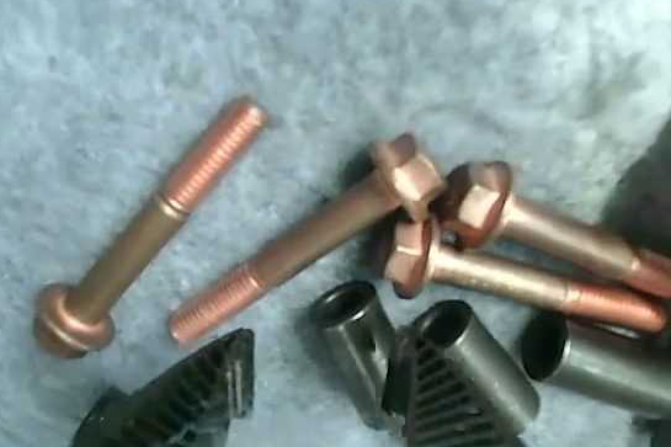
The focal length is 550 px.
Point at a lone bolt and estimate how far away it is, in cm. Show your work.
Pixel: (148, 229)
Endpoints: (45, 347), (264, 126)
Size in the image = sqrt((264 - 45)**2 + (347 - 126)**2) = 311 px
True size ~ 7.3 cm
Distance = focal length * true size / size in the image = 550 * 7.3 / 311 = 12.9 cm
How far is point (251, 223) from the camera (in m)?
0.13
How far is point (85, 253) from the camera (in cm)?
13.7
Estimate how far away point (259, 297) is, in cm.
13.5
